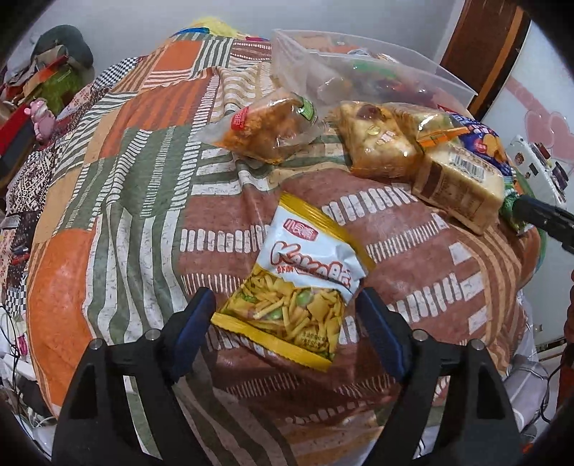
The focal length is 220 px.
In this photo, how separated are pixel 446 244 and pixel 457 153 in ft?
0.267

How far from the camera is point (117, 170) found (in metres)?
0.147

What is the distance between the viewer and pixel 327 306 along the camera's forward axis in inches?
4.09

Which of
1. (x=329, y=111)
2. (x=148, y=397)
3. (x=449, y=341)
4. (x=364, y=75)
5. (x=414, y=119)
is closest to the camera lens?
(x=148, y=397)

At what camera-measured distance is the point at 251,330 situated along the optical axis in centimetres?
10.1

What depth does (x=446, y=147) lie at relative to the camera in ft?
0.433

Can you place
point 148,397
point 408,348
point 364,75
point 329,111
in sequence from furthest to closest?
1. point 329,111
2. point 364,75
3. point 408,348
4. point 148,397

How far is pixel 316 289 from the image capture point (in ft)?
0.349

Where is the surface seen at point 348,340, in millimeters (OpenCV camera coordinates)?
(33, 59, 107)

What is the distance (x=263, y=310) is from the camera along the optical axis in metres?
0.104

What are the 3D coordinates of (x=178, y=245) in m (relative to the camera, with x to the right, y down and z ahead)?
(-0.072, 0.009, 0.132)

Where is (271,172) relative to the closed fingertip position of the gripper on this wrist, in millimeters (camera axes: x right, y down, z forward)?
(-12, -80, 34)

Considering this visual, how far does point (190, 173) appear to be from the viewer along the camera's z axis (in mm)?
174

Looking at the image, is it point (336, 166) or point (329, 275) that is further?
point (336, 166)

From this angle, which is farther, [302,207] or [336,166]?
[336,166]

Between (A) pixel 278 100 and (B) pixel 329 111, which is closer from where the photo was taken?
(A) pixel 278 100

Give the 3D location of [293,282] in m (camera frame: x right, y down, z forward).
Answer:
(0.003, 0.025, 0.108)

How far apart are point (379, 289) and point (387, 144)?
0.099 metres

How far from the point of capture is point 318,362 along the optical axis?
9.5 centimetres

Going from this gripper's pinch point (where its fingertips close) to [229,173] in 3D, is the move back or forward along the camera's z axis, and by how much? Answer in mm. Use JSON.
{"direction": "forward", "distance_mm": 38}

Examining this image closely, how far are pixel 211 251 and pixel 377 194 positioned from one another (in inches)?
4.42

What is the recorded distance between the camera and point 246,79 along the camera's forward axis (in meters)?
0.238

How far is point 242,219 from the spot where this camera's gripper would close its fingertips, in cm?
5.5

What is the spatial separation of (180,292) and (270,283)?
0.190ft

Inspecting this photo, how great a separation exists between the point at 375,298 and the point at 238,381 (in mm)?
87

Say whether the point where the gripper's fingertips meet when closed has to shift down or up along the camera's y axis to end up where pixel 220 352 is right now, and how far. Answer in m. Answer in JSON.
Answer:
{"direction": "down", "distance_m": 0.033}

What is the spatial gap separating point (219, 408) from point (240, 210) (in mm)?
129
